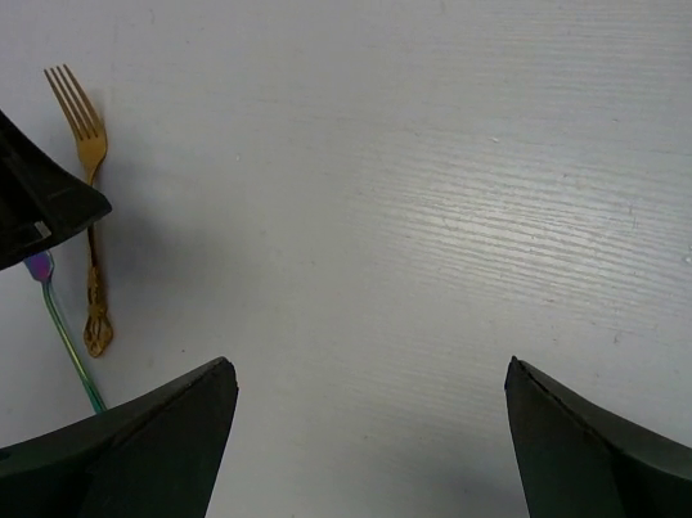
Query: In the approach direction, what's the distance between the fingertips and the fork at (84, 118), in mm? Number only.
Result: 260
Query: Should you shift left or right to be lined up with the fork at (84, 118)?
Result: left
